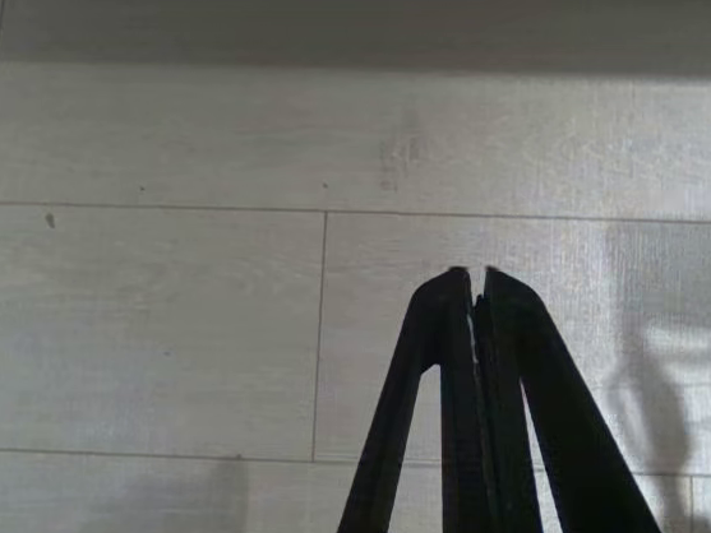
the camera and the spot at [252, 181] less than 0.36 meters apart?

no

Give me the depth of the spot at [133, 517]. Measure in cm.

62.1 centimeters

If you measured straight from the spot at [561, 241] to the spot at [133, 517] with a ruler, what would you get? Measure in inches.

15.4 inches

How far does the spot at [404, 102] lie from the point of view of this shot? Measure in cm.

68.6 centimeters

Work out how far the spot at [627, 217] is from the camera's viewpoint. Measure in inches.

25.5 inches

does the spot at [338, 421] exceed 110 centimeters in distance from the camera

no

